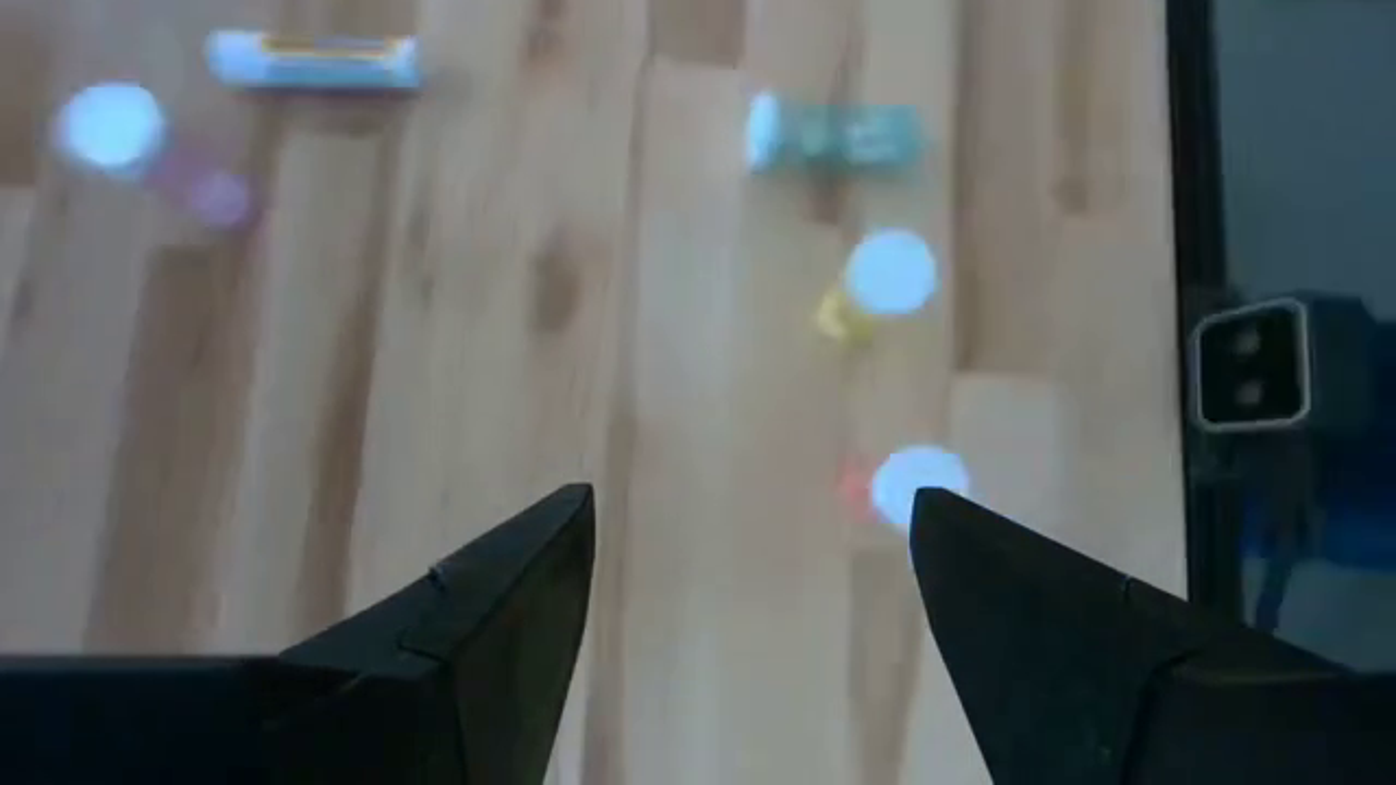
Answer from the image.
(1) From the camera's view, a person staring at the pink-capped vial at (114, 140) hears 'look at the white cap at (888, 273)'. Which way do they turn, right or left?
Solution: right
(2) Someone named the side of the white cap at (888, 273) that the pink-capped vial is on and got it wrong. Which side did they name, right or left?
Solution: right
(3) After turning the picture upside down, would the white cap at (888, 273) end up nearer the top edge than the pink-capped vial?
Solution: yes
